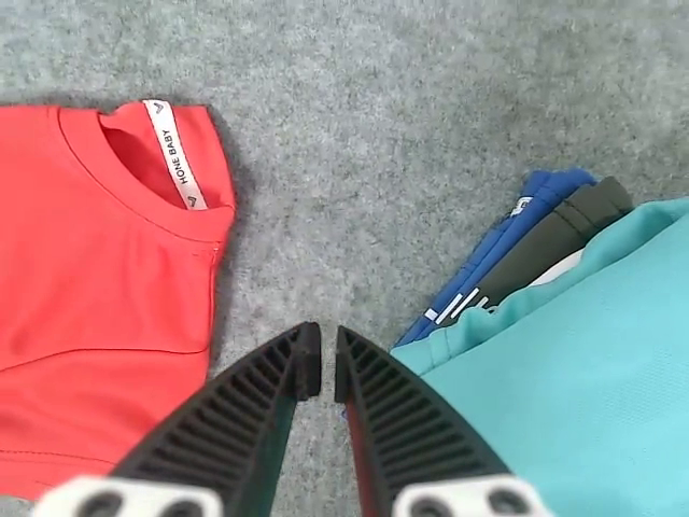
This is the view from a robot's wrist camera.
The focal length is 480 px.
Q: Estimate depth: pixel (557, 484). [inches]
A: Close to 7.6 in.
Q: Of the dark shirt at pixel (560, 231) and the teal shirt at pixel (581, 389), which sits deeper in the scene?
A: the dark shirt
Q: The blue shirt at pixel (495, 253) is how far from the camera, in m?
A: 0.235 m or so.
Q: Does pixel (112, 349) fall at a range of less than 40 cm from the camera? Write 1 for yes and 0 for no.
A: 1
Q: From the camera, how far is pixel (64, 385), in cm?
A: 24.5 cm.
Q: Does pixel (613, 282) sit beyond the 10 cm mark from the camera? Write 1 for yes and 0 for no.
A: 1
